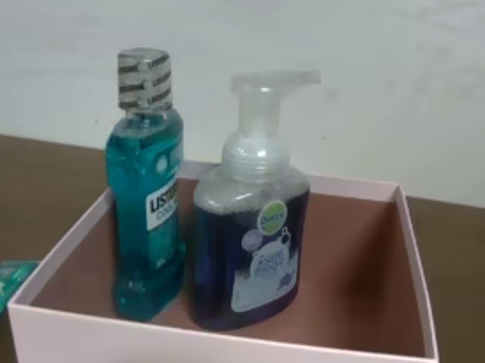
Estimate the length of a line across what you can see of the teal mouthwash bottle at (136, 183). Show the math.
Actual size: about 4.0 cm
Edge pixels: (108, 184), (175, 183)
Size in the image = sqrt((175 - 108)^2 + (184 - 183)^2) = 67 px
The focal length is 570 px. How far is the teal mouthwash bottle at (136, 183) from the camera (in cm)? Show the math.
Depth = focal length * actual size / size in the image = 570 * 4.0 / 67 = 34.0 cm
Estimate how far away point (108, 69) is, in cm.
63.5
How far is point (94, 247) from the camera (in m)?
0.339
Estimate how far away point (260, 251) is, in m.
0.365
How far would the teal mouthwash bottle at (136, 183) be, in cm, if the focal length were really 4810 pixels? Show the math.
Depth = focal length * actual size / size in the image = 4810 * 4.0 / 67 = 287.2 cm
